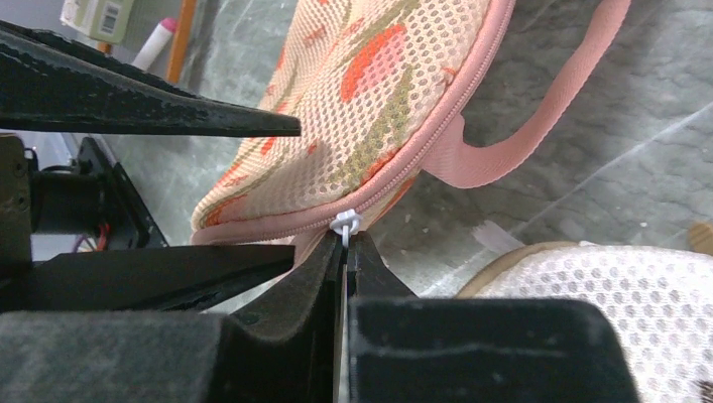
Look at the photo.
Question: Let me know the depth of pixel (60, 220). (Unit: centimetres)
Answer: About 42.7 cm.

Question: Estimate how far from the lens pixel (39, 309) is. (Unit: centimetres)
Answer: About 9.9 cm.

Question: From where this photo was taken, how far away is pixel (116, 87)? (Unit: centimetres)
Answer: About 9.1 cm.

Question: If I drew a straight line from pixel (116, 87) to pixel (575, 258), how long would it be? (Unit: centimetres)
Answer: About 14.8 cm.

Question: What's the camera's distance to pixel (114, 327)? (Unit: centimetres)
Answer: About 3.4 cm.

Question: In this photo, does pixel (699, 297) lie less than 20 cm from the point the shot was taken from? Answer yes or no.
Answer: Yes.

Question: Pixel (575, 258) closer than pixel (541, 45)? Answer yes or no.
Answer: Yes.

